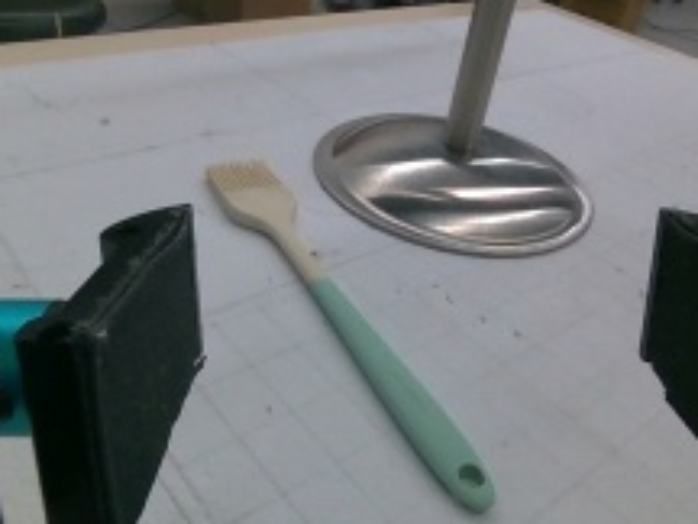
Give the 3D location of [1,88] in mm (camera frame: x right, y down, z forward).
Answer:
(-194, -97, 385)

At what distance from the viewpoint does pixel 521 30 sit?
63.6 centimetres

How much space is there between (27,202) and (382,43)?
0.33 m

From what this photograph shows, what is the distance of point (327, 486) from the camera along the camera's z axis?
0.20 meters

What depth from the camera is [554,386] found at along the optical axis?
253 mm

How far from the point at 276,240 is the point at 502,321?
0.10 metres

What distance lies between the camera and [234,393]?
228 mm

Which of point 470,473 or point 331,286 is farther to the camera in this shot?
point 331,286

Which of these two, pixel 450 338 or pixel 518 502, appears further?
pixel 450 338

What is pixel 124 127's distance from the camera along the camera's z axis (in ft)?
1.21

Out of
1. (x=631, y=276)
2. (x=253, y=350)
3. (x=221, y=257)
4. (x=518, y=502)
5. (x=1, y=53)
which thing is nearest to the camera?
(x=518, y=502)

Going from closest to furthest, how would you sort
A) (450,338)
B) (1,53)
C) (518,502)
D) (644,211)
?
(518,502), (450,338), (644,211), (1,53)

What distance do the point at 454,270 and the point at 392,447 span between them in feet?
0.34

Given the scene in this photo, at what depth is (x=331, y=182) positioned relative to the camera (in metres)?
0.34

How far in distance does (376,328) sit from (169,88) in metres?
0.23

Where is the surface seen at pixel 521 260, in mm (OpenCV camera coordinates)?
(78, -1, 317)

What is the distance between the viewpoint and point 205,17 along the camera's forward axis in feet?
7.74

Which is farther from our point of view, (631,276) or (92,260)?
(631,276)

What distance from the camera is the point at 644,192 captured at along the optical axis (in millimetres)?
394

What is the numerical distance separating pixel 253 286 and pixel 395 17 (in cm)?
41.2

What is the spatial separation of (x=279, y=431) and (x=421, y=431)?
0.145ft

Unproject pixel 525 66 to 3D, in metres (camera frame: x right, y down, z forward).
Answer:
(0.142, -0.158, 0.553)

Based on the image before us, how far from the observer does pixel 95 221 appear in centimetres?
29.5
